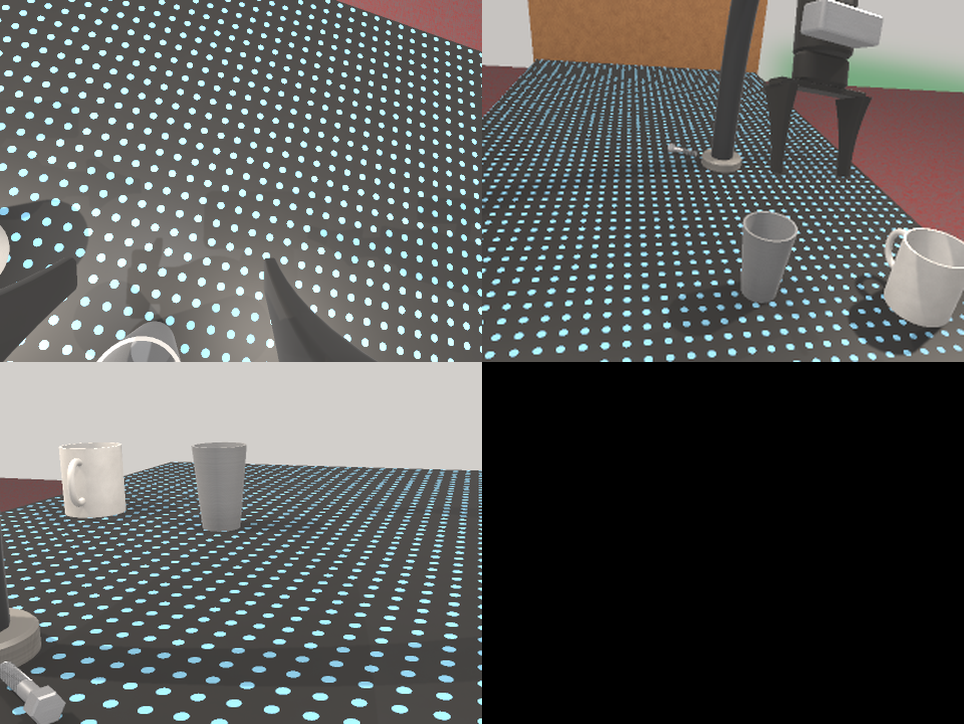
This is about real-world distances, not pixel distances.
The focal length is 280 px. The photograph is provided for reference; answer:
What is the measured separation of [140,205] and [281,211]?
0.600 feet

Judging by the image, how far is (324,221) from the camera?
379mm

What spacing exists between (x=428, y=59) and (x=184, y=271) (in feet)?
1.794

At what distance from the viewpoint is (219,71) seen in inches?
16.19

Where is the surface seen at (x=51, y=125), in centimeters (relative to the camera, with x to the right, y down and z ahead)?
(-24.0, -7.1, 34.2)

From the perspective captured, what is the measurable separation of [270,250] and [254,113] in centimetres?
19.5

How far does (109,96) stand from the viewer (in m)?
0.367

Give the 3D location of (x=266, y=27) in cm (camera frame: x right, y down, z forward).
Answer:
(4.2, -25.0, 45.1)

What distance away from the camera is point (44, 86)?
13.92 inches

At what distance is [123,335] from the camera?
0.296 metres

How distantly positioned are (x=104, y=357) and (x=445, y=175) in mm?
502

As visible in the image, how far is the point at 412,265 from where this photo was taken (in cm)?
38.6

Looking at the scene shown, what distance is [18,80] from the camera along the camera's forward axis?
0.349 metres

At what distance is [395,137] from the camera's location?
441 mm

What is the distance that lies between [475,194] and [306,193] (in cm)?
27.9

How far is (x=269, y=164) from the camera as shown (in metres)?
0.386

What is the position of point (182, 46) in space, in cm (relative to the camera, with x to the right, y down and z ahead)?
(-8.8, -20.1, 41.1)
